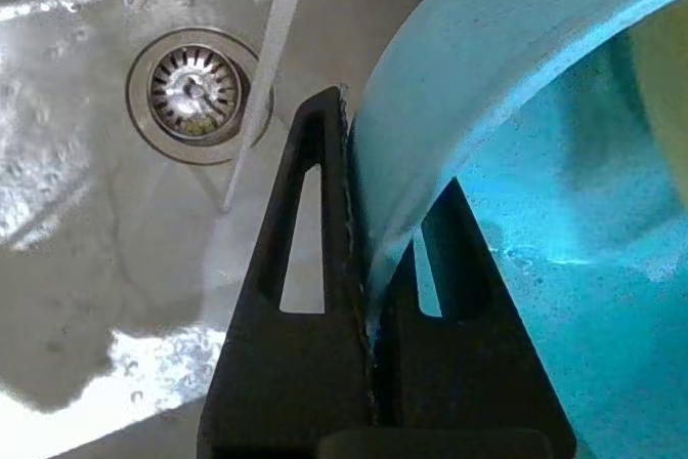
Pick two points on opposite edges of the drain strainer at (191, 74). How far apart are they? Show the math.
Real size ≈ 10.9 cm
Endpoints: (173, 158), (201, 29)
Apparent size = √((201 − 173)² + (158 − 29)²) = 132 px
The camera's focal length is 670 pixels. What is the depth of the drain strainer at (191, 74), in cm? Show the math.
Depth = focal length × real size ÷ apparent size = 670 × 10.9 ÷ 132 = 55.3 cm
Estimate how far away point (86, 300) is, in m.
0.465
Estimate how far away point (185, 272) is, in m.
0.488
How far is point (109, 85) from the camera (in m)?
0.512
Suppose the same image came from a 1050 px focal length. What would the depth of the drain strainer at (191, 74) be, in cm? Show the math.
Depth = focal length × real size ÷ apparent size = 1050 × 10.9 ÷ 132 = 86.7 cm
